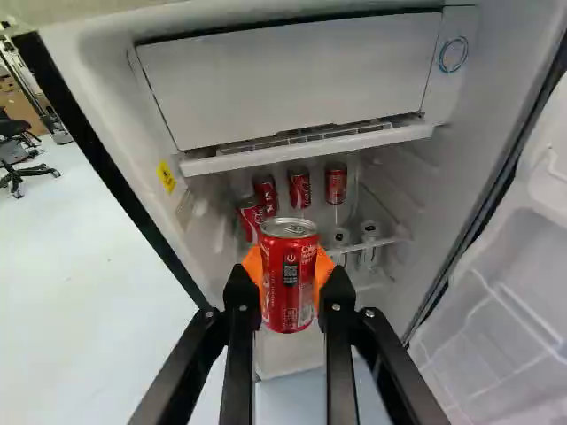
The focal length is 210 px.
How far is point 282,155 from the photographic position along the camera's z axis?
279 mm

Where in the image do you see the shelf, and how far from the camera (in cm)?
(376, 243), 46.8 cm

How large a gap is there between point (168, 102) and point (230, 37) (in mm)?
94

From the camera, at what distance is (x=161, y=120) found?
0.791ft

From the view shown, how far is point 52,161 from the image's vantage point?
244.3 cm

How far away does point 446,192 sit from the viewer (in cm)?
34.3

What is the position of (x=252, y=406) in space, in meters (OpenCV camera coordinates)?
(-0.017, 0.075, 0.085)

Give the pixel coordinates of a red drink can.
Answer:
(290, 297)

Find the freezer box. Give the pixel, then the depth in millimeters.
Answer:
[293,80], 240 millimeters

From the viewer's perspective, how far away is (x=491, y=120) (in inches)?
9.97

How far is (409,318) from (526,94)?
49.2cm

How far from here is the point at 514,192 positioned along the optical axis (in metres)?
0.204

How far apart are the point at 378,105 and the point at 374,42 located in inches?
2.76

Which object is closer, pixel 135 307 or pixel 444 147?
pixel 444 147

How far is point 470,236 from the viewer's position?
33.2cm

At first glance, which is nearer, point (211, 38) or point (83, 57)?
point (83, 57)

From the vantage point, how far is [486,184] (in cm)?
28.0

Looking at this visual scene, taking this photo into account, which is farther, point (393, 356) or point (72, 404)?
point (72, 404)

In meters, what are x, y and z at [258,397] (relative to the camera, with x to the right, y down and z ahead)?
(-0.092, 0.469, 0.558)

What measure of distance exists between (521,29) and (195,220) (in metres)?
0.436
